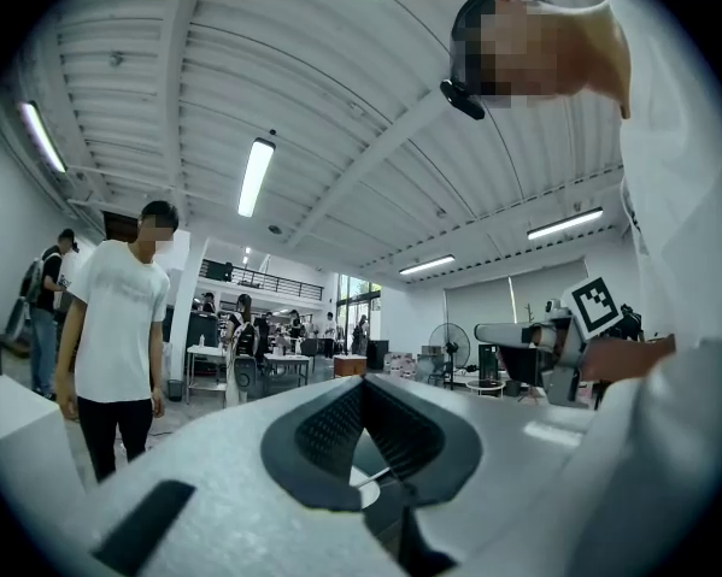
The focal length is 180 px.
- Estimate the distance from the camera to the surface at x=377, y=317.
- Approximately 5.36 metres
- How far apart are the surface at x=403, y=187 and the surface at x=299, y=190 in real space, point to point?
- Approximately 1.30 metres
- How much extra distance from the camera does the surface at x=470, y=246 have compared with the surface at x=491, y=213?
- Approximately 0.99 metres
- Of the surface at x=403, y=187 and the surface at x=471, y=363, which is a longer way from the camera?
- The surface at x=471, y=363
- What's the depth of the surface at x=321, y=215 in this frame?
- Approximately 2.29 metres
